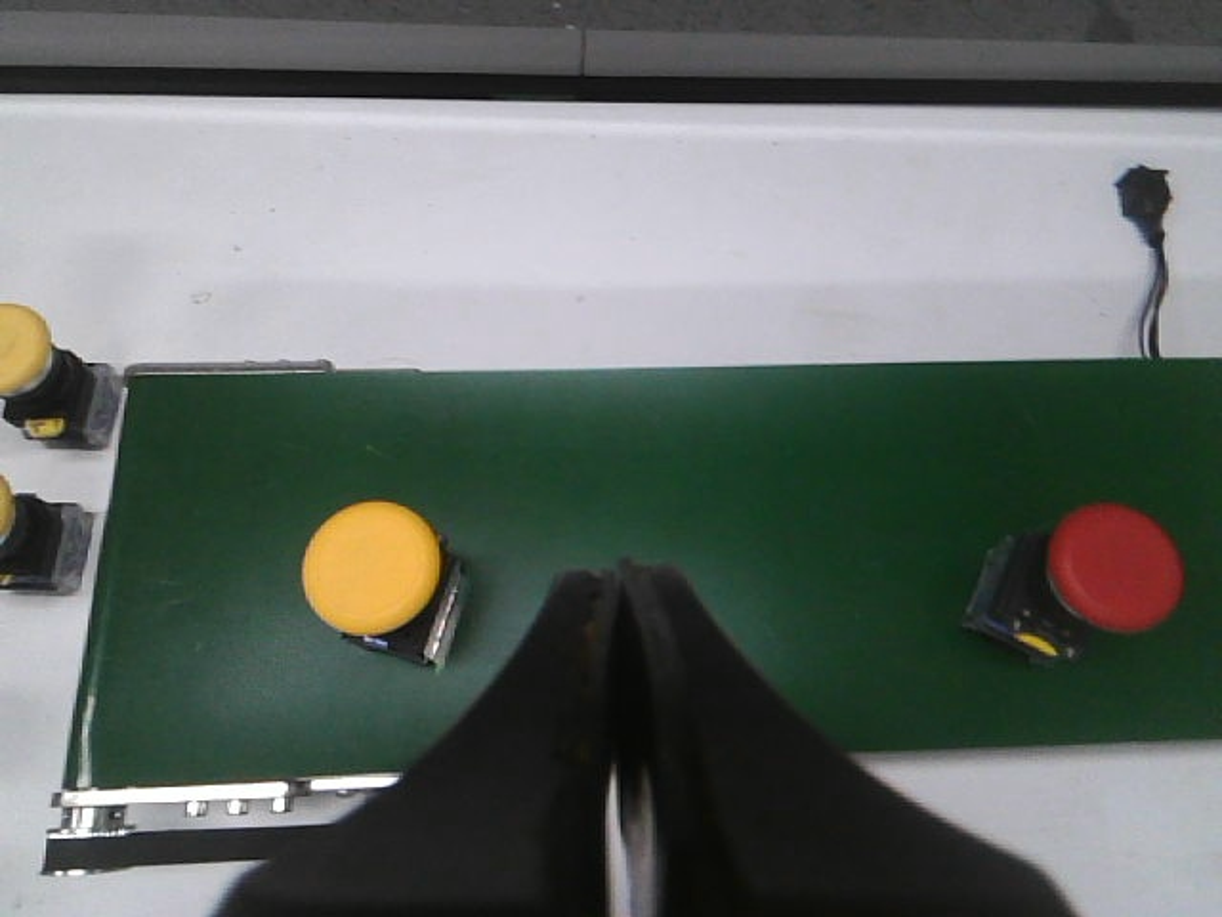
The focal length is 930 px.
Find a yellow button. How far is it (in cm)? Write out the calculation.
Pixel: (371, 564)
Opposite edges: (321, 618), (421, 518)
Span in pixels = √((421 - 321)² + (618 - 518)²) = 141 px
Physical span ≈ 4.2 cm
Depth = focal length · physical span / span in pixels = 930 · 4.2 / 141 = 27.7 cm
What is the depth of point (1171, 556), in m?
0.28
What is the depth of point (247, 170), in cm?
47.1
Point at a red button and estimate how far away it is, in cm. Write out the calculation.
Pixel: (1114, 562)
Opposite edges: (1089, 621), (1143, 514)
Span in pixels = √((1143 - 1089)² + (621 - 514)²) = 120 px
Physical span ≈ 3.8 cm
Depth = focal length · physical span / span in pixels = 930 · 3.8 / 120 = 29.4 cm
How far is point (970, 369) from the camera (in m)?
0.37
